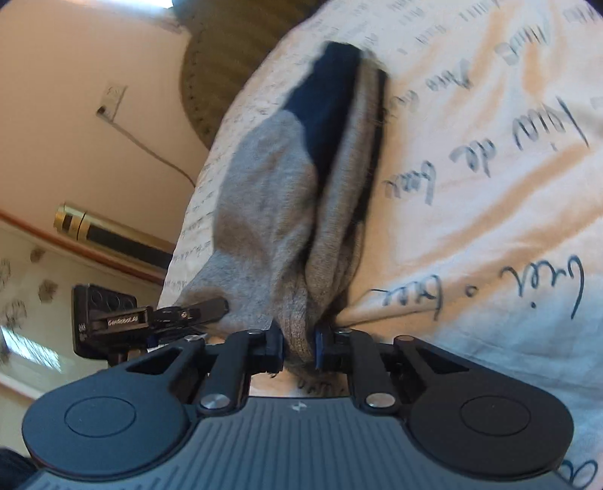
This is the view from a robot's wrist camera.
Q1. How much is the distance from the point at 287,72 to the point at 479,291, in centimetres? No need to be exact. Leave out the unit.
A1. 50

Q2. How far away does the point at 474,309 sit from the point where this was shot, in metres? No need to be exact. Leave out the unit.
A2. 0.09

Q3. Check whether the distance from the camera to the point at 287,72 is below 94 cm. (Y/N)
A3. Y.

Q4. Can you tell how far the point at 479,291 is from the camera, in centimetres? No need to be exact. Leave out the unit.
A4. 9

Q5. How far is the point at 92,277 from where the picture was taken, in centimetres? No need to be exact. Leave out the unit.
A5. 113

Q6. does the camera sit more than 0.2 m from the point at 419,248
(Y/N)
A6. N.

